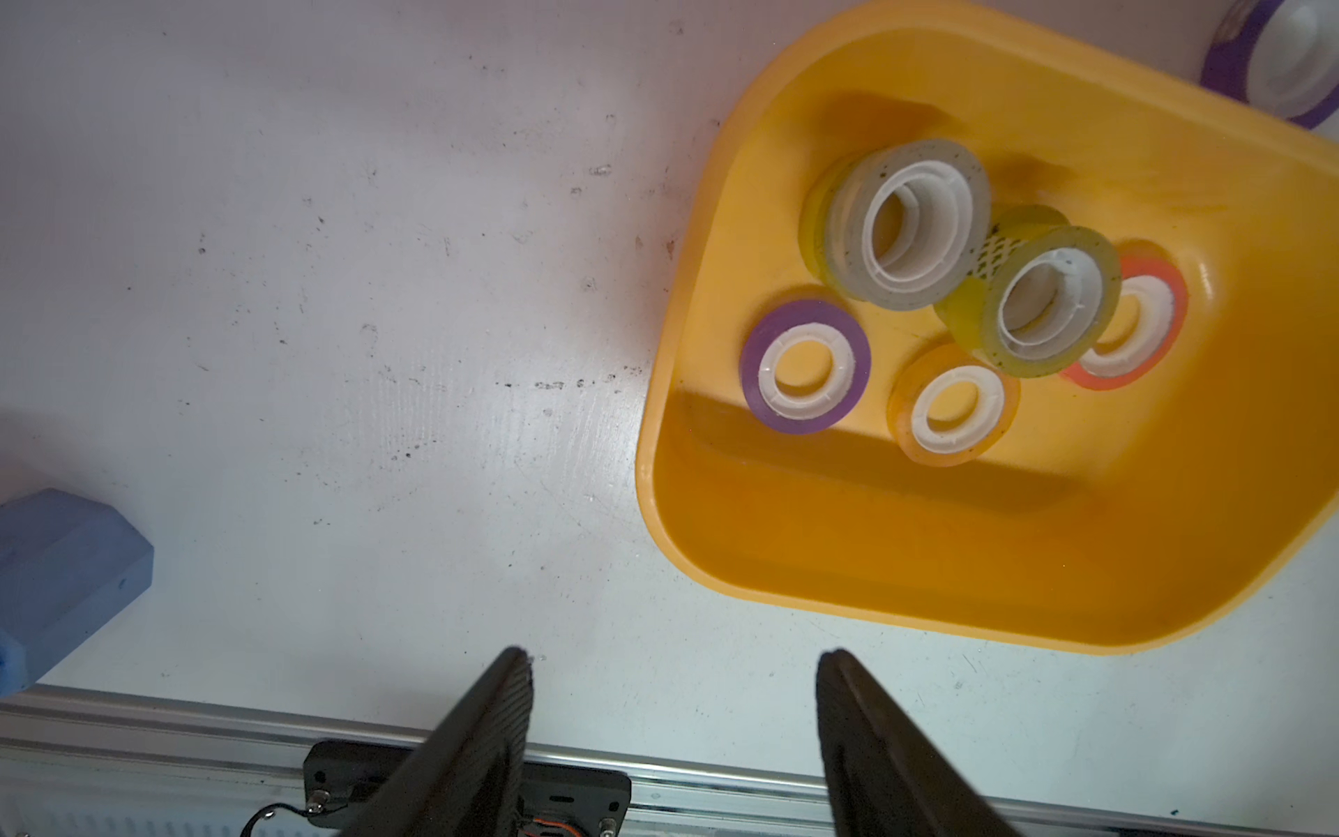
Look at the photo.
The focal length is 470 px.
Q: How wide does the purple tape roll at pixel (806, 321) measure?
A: 53 mm
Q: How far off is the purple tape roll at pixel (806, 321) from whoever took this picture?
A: 184 mm
